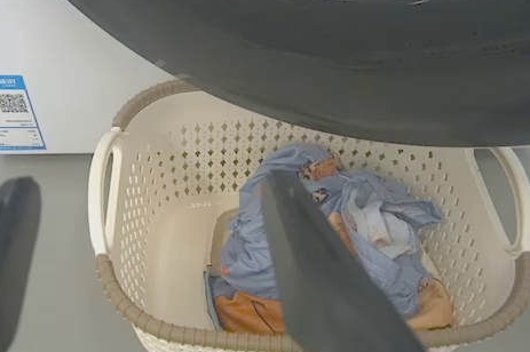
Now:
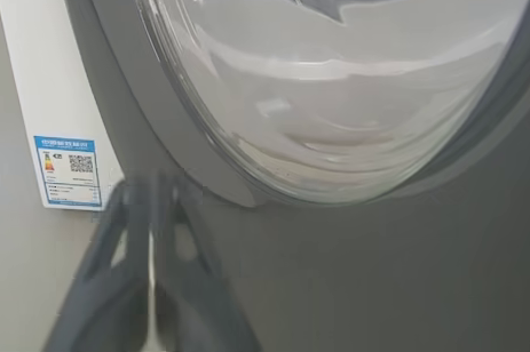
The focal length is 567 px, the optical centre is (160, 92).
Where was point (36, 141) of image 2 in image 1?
out of view
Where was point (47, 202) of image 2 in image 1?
out of view
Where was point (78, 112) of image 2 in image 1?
out of view
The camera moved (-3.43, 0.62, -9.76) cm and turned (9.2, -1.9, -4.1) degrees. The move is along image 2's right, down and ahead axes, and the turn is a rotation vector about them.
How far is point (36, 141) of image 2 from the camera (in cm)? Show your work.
In image 1: out of view, so can't triangulate
Depth by eye: about 59.6 cm
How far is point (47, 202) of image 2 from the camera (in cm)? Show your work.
In image 1: out of view, so can't triangulate
Depth by eye: about 65.4 cm
